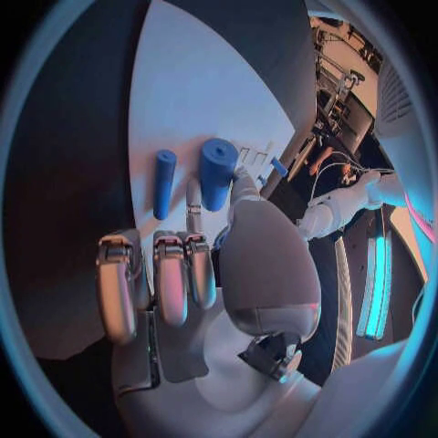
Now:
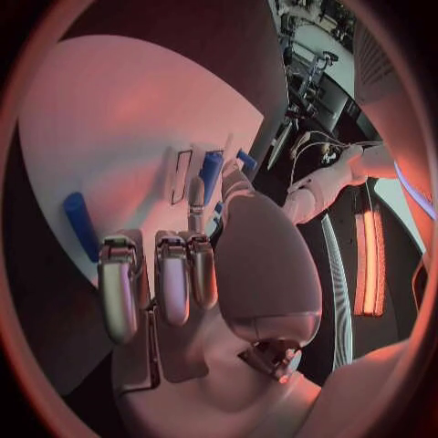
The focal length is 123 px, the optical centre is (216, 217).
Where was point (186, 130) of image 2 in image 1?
[245, 132]
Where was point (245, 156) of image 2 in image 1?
[278, 164]
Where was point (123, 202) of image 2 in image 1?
[190, 177]
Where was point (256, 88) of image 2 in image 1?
[294, 106]
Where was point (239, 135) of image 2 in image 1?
[275, 145]
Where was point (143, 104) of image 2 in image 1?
[226, 103]
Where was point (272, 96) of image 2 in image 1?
[304, 113]
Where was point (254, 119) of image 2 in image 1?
[288, 132]
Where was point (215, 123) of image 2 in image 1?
[263, 131]
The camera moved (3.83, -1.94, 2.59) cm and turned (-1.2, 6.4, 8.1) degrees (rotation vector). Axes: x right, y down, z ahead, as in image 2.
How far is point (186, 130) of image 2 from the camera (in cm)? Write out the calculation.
In image 1: (245, 132)
Lens distortion: too large to triangulate
Depth by eye ≈ 10.9 cm
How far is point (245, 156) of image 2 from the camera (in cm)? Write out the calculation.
In image 1: (278, 164)
Lens distortion: too large to triangulate
Depth by eye ≈ 22.9 cm
